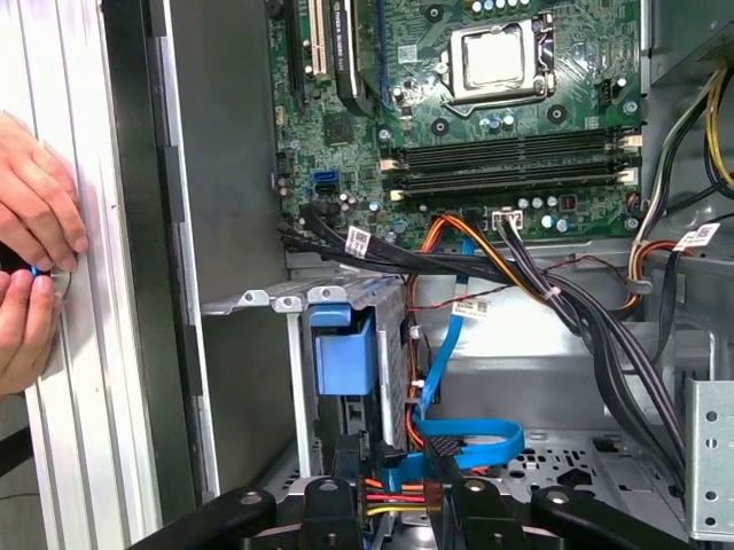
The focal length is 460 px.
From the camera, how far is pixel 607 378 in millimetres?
215

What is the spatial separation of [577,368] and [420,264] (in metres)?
0.155

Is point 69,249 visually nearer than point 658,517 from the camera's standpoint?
No

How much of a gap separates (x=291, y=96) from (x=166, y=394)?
23.1 cm

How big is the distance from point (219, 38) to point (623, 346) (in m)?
0.280

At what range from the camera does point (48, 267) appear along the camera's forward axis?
0.391m

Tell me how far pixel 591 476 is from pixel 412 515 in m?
0.127

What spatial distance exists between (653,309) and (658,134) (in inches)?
4.58

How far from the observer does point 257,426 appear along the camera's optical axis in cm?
28.9

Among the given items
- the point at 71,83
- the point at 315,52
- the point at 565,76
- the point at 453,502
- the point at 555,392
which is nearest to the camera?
the point at 453,502

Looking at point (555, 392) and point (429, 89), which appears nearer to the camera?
point (429, 89)

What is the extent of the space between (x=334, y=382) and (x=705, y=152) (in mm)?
250

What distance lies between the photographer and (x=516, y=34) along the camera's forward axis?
0.956 ft

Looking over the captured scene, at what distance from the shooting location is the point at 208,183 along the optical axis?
0.240m

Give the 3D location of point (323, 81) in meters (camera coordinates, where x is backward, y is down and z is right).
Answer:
(-0.325, -0.144, -0.029)

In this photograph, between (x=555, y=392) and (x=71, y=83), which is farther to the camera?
(x=71, y=83)

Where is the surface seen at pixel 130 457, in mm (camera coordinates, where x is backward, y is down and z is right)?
(-425, 167, -222)

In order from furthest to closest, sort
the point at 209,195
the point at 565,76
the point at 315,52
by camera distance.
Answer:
1. the point at 315,52
2. the point at 565,76
3. the point at 209,195

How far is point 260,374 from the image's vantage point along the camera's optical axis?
301 millimetres

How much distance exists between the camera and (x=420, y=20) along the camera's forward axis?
1.009 ft

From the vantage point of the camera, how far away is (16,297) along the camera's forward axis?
0.372 m

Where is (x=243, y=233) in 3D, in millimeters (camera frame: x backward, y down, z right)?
(-279, -30, -74)

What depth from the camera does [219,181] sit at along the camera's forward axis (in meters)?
0.253
